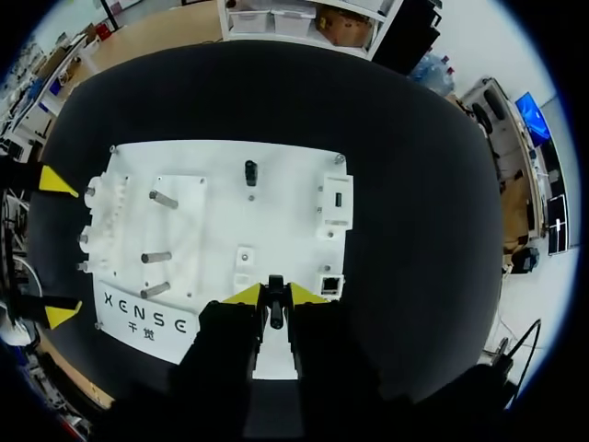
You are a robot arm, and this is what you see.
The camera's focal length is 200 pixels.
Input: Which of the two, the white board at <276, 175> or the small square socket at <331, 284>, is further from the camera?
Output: The white board
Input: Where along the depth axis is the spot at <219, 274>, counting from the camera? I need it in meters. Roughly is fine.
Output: 0.16 m
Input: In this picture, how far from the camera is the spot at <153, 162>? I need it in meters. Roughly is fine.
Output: 0.17 m
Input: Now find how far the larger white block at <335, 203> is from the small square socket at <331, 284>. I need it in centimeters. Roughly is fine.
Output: 7 cm
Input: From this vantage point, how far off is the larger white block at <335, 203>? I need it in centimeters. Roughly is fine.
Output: 16 cm
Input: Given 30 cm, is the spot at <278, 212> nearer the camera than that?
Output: Yes
